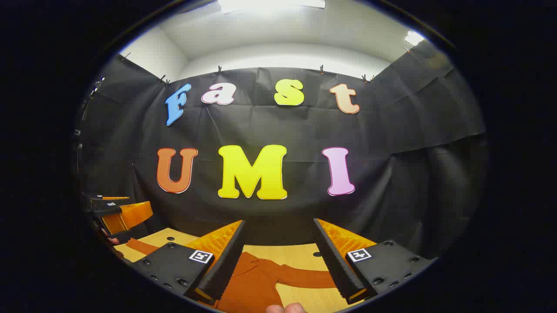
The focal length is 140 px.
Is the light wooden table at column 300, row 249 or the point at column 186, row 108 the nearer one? The light wooden table at column 300, row 249.
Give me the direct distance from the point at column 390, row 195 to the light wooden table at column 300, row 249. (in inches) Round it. Approximately 28 inches.
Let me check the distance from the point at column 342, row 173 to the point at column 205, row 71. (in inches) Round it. Approximately 54 inches.
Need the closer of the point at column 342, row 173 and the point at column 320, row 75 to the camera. The point at column 342, row 173.
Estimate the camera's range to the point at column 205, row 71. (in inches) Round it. Approximately 32 inches.
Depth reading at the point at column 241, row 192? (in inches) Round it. Approximately 27 inches.
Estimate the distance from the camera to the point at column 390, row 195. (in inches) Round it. Approximately 27 inches.
